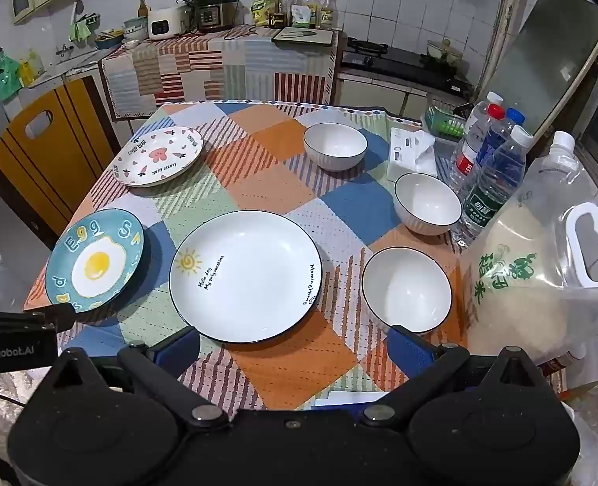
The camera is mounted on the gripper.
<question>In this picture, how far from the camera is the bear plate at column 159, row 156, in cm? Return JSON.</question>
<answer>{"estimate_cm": 55.9}</answer>
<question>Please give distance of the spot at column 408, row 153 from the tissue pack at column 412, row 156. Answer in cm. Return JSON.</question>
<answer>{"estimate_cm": 0.9}</answer>
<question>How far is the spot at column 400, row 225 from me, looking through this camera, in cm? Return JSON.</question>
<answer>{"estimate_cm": 47.2}</answer>
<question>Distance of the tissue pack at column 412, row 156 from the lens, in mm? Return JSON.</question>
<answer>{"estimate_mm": 507}</answer>
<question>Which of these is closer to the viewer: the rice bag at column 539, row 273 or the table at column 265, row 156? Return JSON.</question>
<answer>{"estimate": "rice bag"}</answer>
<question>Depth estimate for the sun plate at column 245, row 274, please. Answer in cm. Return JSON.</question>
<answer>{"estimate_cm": 39.6}</answer>
